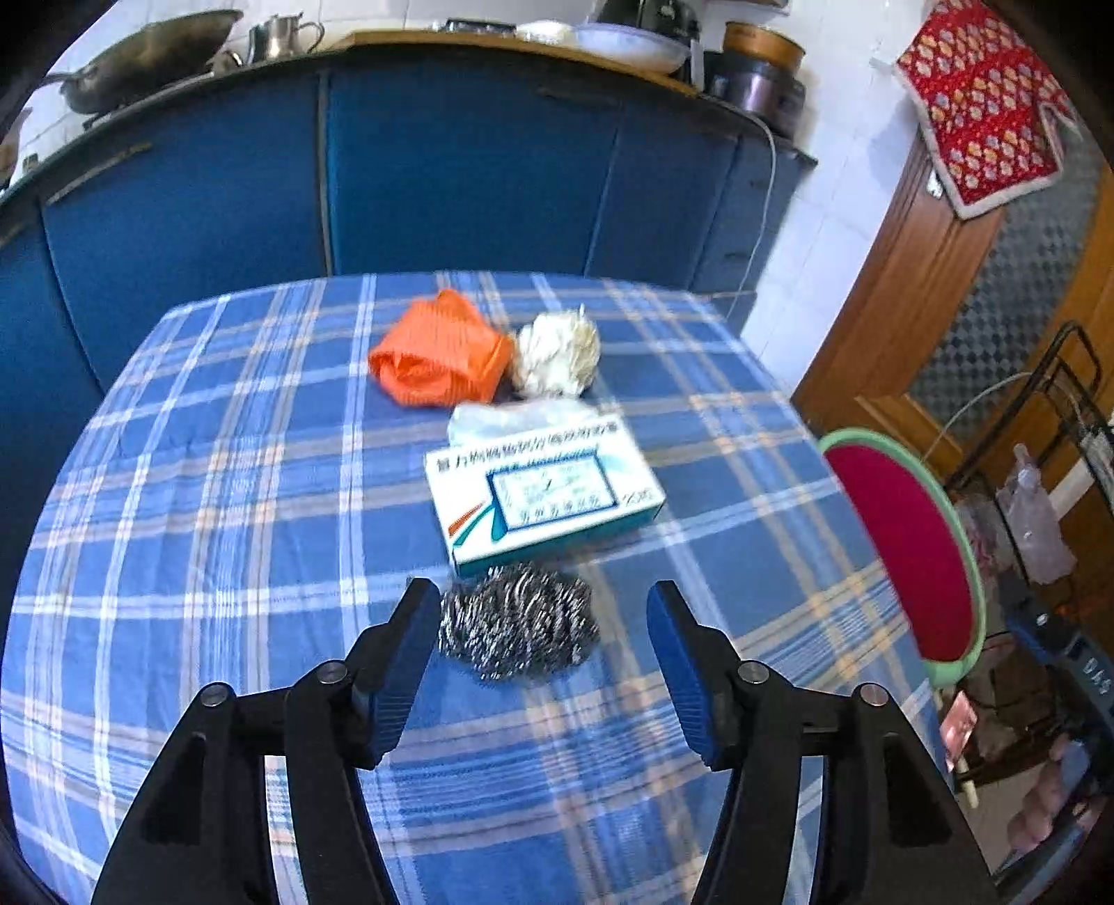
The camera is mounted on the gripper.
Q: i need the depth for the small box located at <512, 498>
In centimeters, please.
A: Approximately 16.2 centimeters.
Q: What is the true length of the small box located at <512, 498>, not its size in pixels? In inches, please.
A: Roughly 3.4 inches at its longest.
